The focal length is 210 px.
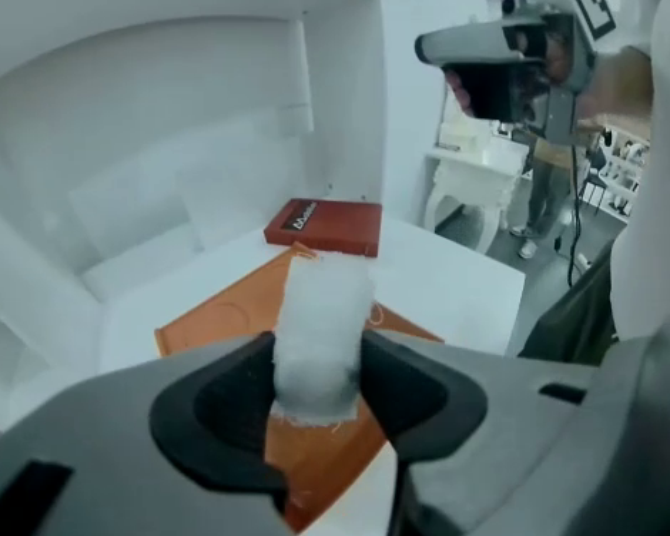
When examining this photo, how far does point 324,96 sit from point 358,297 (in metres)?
0.571

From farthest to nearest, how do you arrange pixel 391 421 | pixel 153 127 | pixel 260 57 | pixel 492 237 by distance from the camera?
pixel 492 237, pixel 260 57, pixel 153 127, pixel 391 421

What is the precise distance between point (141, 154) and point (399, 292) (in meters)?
0.590

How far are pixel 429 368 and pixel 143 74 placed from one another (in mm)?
590

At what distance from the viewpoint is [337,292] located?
0.111 m

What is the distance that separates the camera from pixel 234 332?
0.245m

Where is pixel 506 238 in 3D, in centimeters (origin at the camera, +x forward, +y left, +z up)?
(199.1, -185.5, 24.9)

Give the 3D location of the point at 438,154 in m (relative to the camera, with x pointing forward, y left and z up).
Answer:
(1.032, -0.588, 0.609)

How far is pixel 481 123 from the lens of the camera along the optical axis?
992mm

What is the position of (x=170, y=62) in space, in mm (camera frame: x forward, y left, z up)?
(236, 332, 404)

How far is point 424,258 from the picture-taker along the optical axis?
1.431ft

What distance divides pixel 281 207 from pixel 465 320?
1.656ft

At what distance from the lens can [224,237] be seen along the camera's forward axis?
1.604 ft

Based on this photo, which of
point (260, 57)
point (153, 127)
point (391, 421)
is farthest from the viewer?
point (260, 57)

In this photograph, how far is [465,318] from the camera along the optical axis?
1.077 ft

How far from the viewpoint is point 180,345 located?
0.225m

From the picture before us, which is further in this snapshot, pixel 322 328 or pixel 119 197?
pixel 119 197

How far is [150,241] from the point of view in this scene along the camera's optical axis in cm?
38.0

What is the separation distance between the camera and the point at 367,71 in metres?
0.340

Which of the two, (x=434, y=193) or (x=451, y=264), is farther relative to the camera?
(x=434, y=193)

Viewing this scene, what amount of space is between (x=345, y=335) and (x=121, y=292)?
1.835ft

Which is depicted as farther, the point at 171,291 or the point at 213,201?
the point at 213,201

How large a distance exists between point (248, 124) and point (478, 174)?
1124 mm
